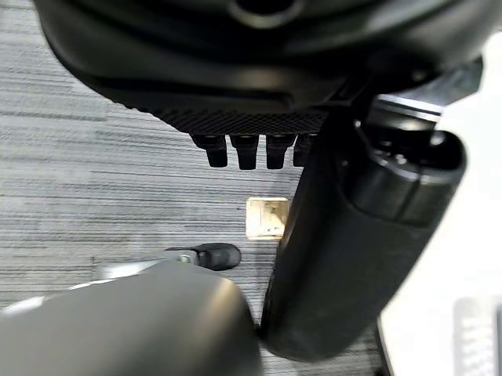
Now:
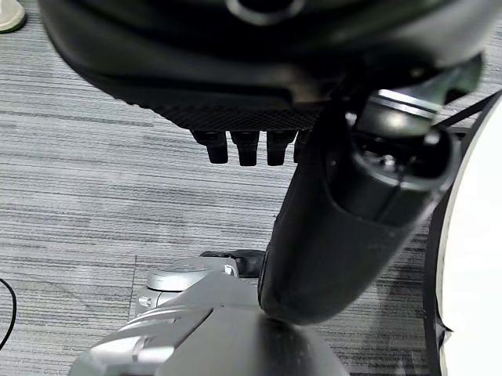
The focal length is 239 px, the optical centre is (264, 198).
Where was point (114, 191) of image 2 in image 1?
[65, 190]
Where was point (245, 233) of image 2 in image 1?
[208, 226]
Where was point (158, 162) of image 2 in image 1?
[113, 158]
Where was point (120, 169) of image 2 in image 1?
[71, 167]
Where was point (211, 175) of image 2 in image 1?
[171, 170]
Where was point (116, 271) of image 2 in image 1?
[71, 274]
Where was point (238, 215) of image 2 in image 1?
[200, 209]
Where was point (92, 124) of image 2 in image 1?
[38, 120]
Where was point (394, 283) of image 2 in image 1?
hidden
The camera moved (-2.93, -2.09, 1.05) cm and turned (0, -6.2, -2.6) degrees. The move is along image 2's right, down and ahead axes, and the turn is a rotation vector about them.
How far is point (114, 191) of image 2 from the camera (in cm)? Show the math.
Match in image 1: (65, 190)
Lens distortion: small
Corrected for the turn = (65, 190) rotated by (0, 6.2, 2.6) degrees = (106, 183)
Shift in x = 106 - 114 = -8 px, too small to triangulate
Depth by eye ≈ 60.7 cm
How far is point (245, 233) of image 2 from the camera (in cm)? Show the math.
Match in image 1: (208, 226)
Lens distortion: small
Corrected for the turn = (208, 226) rotated by (0, 6.2, 2.6) degrees = (234, 224)
Shift in x = 234 - 245 = -11 px
Pixels from centre = 234 - 264 = -30 px
Depth = (focal length · move right - pixels from centre · move ahead) / shift = (239 · (-2.93) - (-30) · 1.05) / (-11) = (-700.27 - (-31.5)) / (-11) = -668.77 / (-11) = 60.8 cm
